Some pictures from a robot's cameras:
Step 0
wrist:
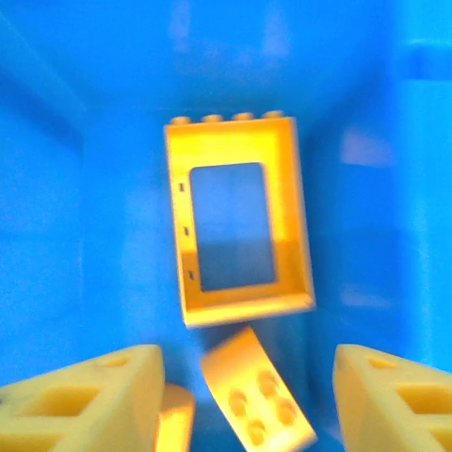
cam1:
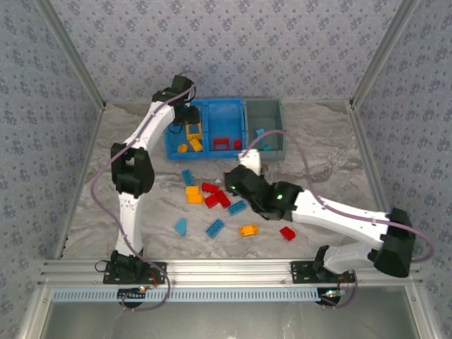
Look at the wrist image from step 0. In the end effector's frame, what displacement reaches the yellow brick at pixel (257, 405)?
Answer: 5 millimeters right, 78 millimeters down, 51 millimeters forward
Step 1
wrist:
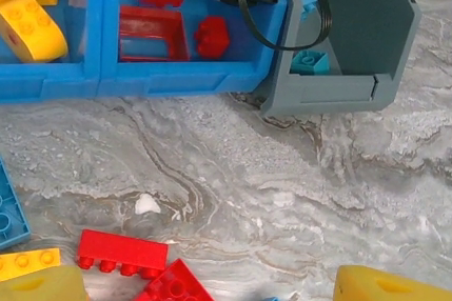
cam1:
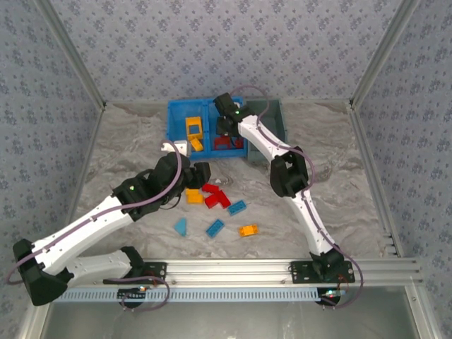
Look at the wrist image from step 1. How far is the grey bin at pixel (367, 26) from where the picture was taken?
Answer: 452 millimeters
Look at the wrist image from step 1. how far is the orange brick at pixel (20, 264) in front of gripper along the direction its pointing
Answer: 143 millimeters
